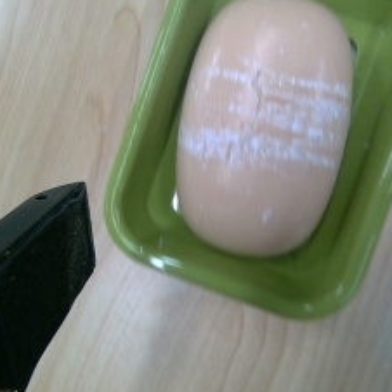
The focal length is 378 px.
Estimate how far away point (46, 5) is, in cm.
16.7
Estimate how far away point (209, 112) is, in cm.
12.4
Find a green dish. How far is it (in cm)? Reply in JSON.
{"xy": [143, 198], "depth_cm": 14.3}
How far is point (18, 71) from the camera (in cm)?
17.0
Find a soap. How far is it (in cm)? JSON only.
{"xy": [264, 130], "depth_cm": 12.1}
